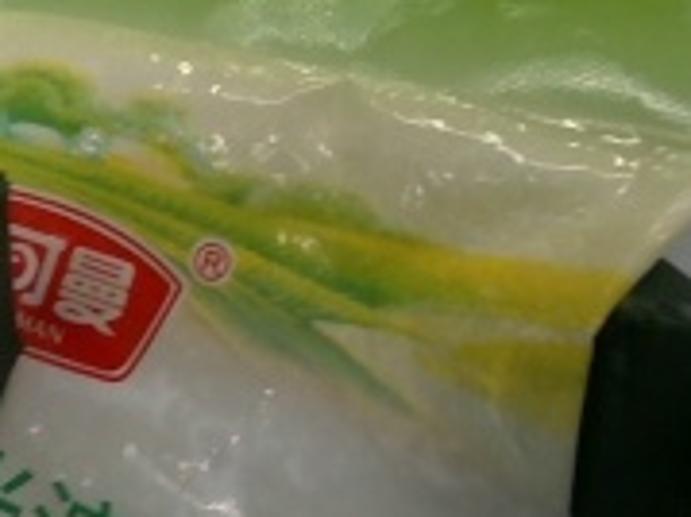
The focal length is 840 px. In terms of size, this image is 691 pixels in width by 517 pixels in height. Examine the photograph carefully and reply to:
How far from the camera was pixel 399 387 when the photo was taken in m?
0.08

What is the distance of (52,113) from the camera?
0.10 metres

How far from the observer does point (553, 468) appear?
83 mm

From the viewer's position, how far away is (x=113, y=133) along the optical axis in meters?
0.09

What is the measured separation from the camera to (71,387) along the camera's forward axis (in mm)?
86

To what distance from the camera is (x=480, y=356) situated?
84 mm

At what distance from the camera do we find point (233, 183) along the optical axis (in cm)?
9.0

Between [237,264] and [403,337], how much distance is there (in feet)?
0.06

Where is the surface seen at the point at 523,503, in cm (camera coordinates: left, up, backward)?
(-1.6, -2.3, -8.3)

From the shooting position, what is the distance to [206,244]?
3.51 inches

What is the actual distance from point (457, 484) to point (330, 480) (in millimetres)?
12

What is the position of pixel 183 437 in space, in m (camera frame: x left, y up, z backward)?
(0.016, -0.018, -0.084)

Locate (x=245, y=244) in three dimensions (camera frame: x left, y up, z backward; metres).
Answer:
(0.011, 0.001, -0.089)

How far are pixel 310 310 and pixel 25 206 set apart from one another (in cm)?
3.5

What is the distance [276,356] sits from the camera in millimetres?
86
